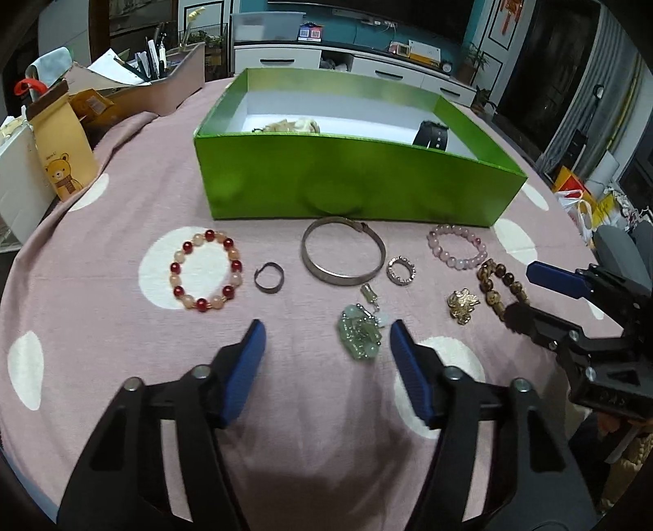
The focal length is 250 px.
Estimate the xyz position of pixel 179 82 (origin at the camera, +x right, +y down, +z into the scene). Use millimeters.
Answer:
(-244, -293, 286)

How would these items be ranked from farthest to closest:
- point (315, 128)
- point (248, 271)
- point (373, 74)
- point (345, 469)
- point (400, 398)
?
point (373, 74), point (315, 128), point (248, 271), point (400, 398), point (345, 469)

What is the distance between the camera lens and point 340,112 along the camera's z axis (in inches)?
12.05

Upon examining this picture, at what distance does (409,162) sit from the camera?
15.6cm

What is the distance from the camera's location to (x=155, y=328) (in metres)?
0.127

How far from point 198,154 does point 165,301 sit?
0.096 metres

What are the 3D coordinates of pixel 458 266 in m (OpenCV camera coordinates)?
(0.108, 0.006, 0.187)

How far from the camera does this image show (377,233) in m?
0.197

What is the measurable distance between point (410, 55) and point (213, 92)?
6.704 ft

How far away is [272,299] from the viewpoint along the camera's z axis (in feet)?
0.502

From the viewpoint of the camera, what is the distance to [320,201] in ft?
0.594

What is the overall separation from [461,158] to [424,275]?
0.304 feet

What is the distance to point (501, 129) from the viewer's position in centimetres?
203.3

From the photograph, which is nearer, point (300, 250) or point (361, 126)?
point (300, 250)

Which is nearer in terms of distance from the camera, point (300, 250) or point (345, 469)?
point (345, 469)

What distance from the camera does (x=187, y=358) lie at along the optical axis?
122 mm

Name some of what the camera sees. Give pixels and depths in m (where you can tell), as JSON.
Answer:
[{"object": "green box", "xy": [347, 192], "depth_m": 0.176}, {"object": "white TV cabinet", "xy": [367, 65], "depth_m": 1.418}, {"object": "silver bangle", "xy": [343, 253]}, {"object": "white box", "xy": [16, 176]}, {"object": "dark ring", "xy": [268, 278]}, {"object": "bear-print paper bag", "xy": [61, 143]}]

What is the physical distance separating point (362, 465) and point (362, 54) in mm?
2025
